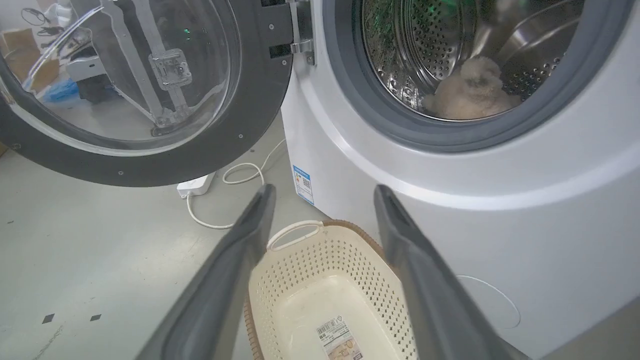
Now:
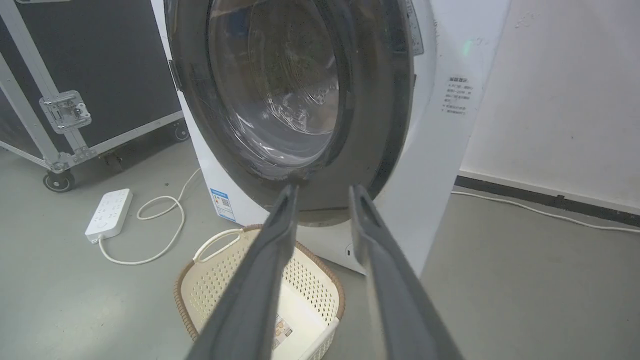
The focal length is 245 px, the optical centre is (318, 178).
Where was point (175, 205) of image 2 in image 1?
[257, 174]
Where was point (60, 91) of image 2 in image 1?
[167, 48]
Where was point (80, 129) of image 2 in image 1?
[181, 87]
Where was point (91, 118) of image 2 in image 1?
[192, 78]
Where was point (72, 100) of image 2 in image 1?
[177, 58]
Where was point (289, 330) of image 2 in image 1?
[358, 354]
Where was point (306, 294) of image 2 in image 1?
[385, 315]
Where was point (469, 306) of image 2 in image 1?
out of view
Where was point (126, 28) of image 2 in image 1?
out of view
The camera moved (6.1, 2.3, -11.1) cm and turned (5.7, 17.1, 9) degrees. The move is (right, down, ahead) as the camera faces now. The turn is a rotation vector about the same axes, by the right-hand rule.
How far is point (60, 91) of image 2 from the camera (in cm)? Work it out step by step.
Match in image 1: (167, 48)
Lens distortion: too large to triangulate
Depth by eye ≈ 79.6 cm
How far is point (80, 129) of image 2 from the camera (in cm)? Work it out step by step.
Match in image 1: (181, 87)
Lens distortion: too large to triangulate
Depth by eye ≈ 87.4 cm
